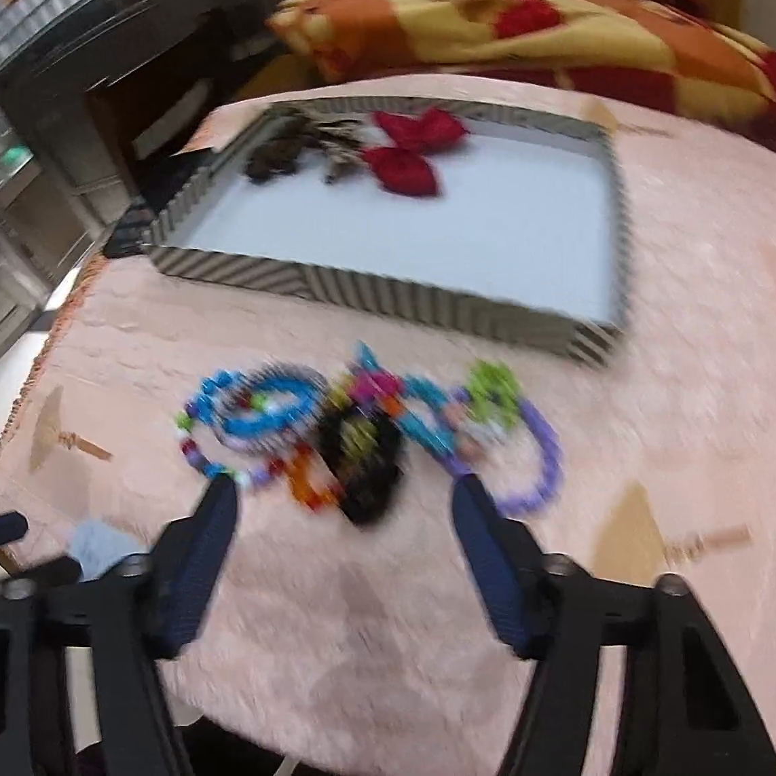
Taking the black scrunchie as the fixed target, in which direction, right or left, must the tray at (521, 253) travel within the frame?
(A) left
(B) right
(A) left
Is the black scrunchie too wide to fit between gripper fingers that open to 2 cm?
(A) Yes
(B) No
(A) Yes
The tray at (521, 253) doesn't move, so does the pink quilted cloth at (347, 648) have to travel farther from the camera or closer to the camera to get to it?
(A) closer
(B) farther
(B) farther
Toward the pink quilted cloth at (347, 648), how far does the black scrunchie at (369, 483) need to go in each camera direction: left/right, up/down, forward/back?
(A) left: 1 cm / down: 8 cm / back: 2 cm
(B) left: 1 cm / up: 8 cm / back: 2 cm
(A) left: 1 cm / down: 8 cm / back: 2 cm
